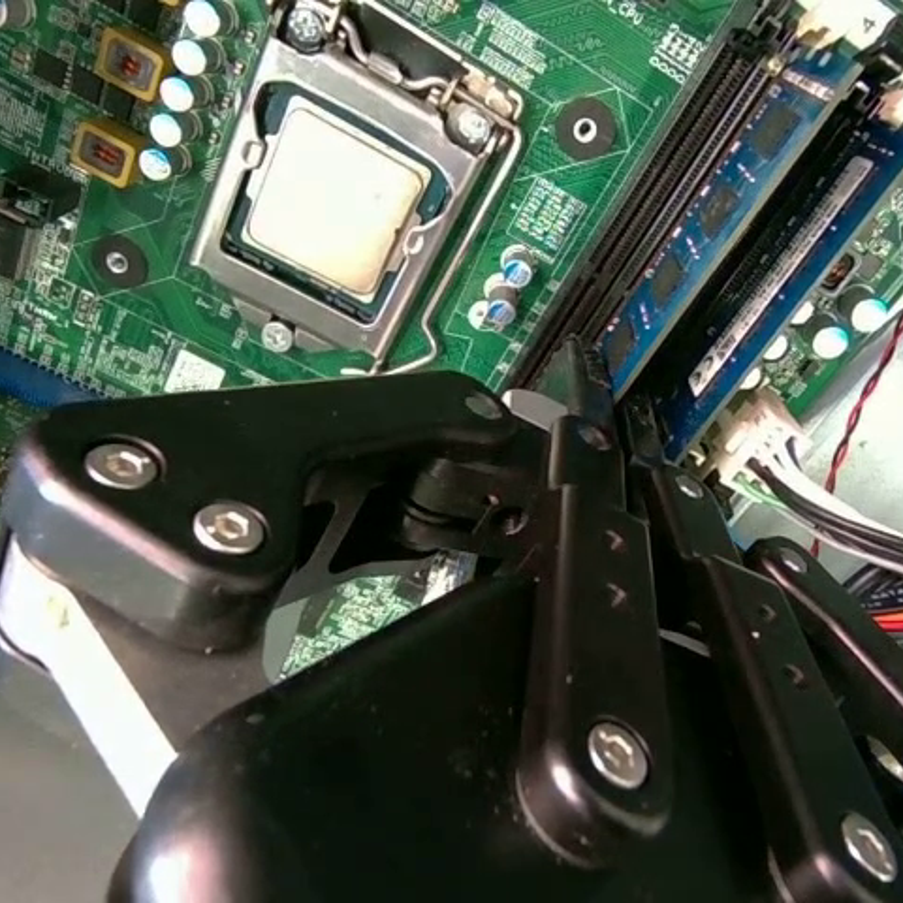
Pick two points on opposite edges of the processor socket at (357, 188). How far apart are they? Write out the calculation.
Actual span ≈ 5.1 cm
Opposite edges: (238, 122), (467, 249)
Span in pixels = √((467 − 238)² + (249 − 122)²) = 262 px
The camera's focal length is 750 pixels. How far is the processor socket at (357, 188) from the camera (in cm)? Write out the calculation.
Distance = focal length × actual span / span in pixels = 750 × 5.1 / 262 = 14.6 cm
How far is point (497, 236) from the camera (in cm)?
16.0
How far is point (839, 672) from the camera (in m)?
0.11
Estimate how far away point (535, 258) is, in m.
0.16
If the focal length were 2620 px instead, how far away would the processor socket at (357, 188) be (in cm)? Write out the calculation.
Distance = focal length × actual span / span in pixels = 2620 × 5.1 / 262 = 51.0 cm
